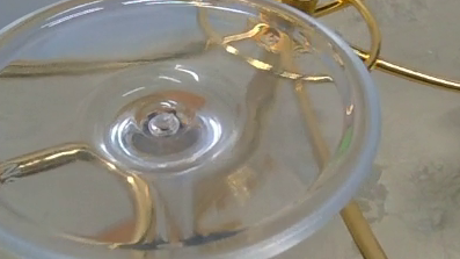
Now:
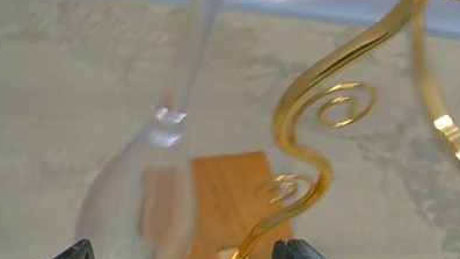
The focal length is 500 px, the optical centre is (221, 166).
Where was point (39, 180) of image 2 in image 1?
out of view
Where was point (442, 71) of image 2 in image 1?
hidden
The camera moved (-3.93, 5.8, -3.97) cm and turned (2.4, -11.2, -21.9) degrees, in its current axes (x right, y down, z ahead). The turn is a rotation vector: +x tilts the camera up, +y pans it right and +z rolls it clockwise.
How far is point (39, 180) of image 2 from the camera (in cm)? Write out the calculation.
In image 1: out of view, so can't triangulate
Depth by eye: about 44.5 cm
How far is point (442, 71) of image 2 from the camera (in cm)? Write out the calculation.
In image 1: hidden, so can't triangulate
Depth by eye: about 64.7 cm
